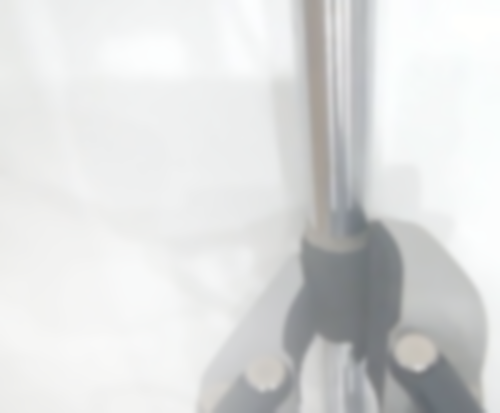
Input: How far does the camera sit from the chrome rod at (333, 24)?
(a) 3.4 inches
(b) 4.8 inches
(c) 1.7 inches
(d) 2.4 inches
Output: a
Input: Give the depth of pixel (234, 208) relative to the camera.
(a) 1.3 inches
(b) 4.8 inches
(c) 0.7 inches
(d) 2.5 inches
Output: b
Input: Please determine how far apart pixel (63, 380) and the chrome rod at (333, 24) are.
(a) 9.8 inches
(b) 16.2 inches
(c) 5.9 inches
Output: c
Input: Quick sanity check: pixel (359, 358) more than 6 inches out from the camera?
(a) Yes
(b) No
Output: b
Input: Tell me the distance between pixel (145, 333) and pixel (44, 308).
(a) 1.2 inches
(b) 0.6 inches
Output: a
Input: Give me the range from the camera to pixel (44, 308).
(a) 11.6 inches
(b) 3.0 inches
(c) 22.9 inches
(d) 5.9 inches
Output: d
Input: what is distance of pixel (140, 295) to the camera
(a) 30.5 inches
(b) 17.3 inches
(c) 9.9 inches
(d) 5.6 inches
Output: d
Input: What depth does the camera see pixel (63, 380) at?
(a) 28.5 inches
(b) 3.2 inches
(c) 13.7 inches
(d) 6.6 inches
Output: d
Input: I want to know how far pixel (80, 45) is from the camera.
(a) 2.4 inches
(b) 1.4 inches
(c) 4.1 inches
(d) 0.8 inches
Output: c
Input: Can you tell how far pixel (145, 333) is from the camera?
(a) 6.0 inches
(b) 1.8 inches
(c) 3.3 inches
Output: a
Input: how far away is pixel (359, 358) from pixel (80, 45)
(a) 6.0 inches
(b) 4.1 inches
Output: b
